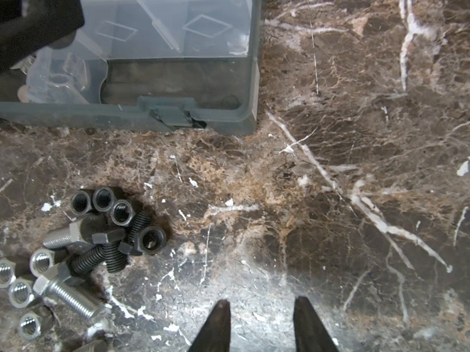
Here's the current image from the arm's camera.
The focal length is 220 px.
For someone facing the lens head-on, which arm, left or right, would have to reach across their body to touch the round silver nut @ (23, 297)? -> left
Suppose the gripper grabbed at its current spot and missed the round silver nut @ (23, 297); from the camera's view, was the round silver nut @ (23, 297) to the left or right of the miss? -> left
